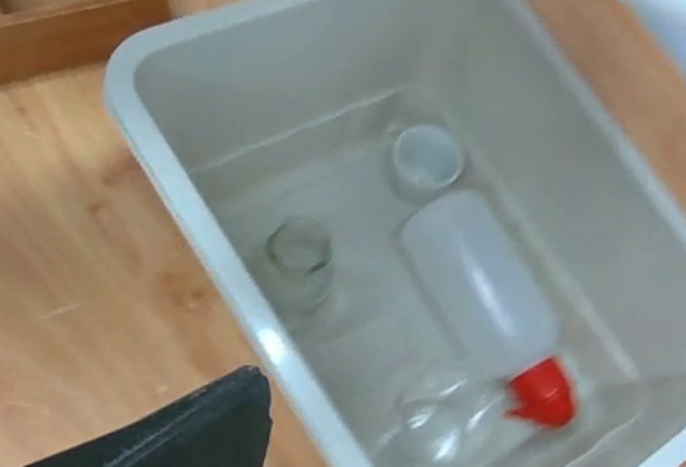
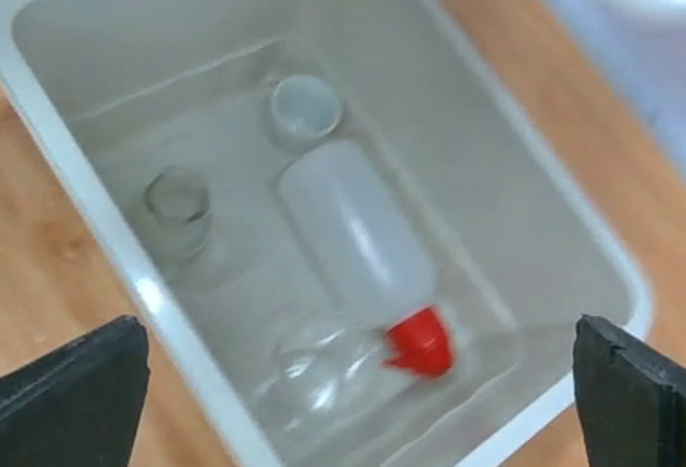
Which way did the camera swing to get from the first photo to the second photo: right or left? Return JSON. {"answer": "right"}
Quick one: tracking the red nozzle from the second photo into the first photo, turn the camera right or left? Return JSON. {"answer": "right"}
